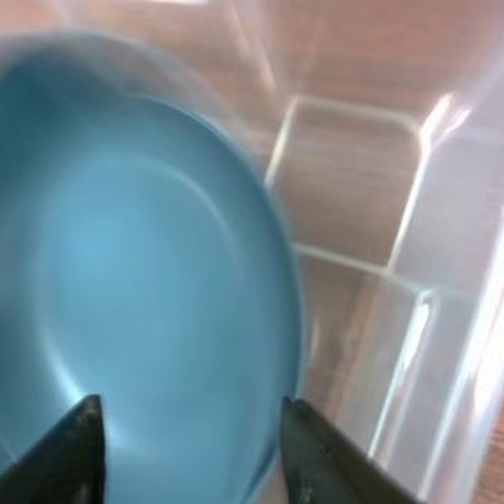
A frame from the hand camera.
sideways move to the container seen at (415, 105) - Right by 10.2 cm.
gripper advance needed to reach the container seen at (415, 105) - 16.1 cm.
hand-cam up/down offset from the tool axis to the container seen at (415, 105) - Up by 4.4 cm.
